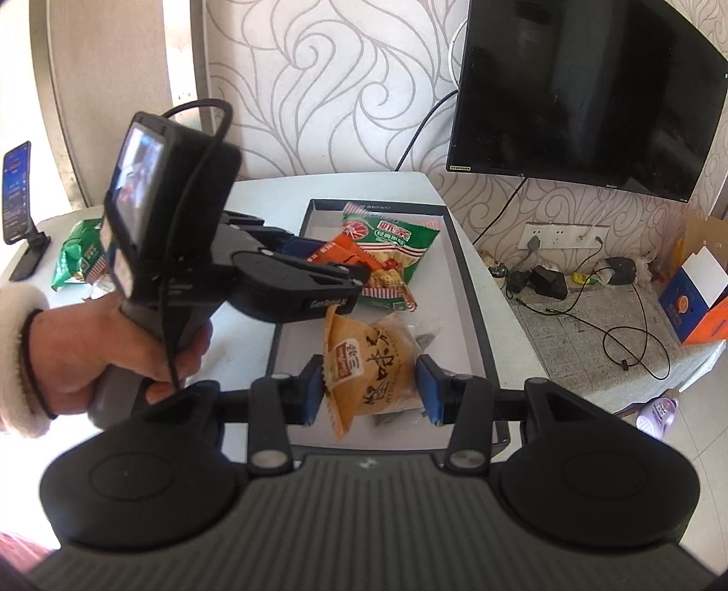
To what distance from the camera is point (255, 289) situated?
153 millimetres

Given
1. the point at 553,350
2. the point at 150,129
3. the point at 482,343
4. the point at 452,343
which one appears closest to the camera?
the point at 150,129

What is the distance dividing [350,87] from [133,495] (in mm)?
651

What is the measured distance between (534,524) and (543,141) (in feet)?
2.327

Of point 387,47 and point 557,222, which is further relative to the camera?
point 557,222

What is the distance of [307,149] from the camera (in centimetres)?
63.1

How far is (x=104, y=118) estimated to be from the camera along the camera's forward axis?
446 millimetres

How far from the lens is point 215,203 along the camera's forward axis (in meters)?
0.131

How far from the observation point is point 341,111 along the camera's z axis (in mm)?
586

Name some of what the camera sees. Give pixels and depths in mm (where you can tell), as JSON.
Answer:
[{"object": "box", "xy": [470, 297], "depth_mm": 310}, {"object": "orange-red packet", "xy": [346, 250], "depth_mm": 282}, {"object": "tan pastry packet", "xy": [369, 364], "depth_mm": 129}, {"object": "white table", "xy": [255, 191], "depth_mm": 504}, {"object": "wall-mounted TV", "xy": [583, 91], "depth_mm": 497}, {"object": "stand", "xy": [30, 257]}]

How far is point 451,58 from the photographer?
527mm

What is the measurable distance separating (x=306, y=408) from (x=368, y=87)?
0.613m

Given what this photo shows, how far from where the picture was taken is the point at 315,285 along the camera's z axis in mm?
173

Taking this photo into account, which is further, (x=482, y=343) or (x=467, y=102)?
(x=467, y=102)

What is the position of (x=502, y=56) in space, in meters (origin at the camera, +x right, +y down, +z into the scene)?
(0.227, -0.386, 0.453)

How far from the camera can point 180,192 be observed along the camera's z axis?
4.51 inches

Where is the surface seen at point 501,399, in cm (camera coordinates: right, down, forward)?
(3.7, 3.3, 8.6)

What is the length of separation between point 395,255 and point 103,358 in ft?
0.804
